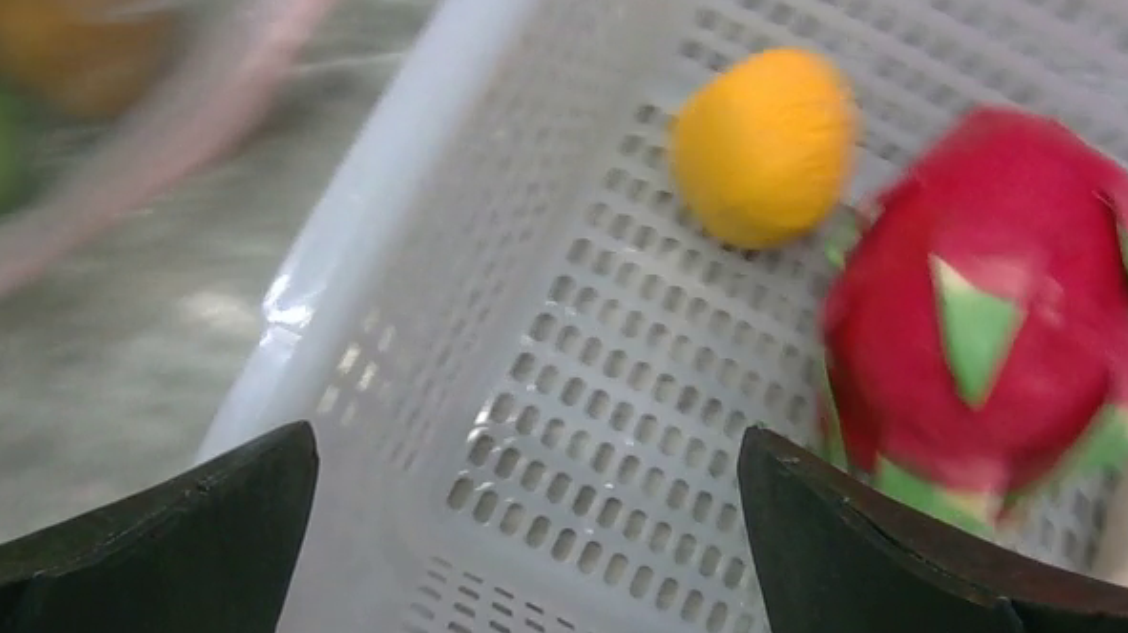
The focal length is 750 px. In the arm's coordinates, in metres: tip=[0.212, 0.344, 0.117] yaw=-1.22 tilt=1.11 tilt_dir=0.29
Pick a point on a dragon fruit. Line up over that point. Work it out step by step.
Dragon fruit: at (985, 328)
Where the gripper would land: (501, 482)
Offset right in the image ≈ 0.133 m
Offset up in the image ≈ 0.040 m
Image right, in the arm's axes = (cos(yaw), sin(yaw)) = (cos(-1.22), sin(-1.22)) = (0.344, -0.939)
Image up, in the arm's axes = (-sin(yaw), cos(yaw)) = (0.939, 0.344)
Move = offset right × image right + offset up × image up = 0.133 × (0.344, -0.939) + 0.040 × (0.939, 0.344) = (0.083, -0.111) m
Target = tip + move = (0.212, 0.344) + (0.083, -0.111) = (0.295, 0.233) m
Length of the move = √(0.083² + (-0.111)²) = 0.139 m
Lined up before moving (within 0.02 m)? 0.139 ≥ 0.02, so no
